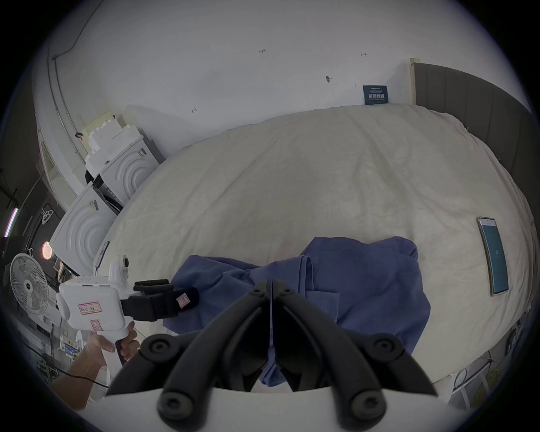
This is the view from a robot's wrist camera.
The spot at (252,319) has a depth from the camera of 0.066 m.
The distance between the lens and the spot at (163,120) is 1.043 m.
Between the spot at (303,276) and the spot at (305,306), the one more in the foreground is the spot at (305,306).
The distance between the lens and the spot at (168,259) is 0.328 m.
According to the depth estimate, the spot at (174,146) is 1.248 m from the camera.
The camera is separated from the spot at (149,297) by 0.160 m.
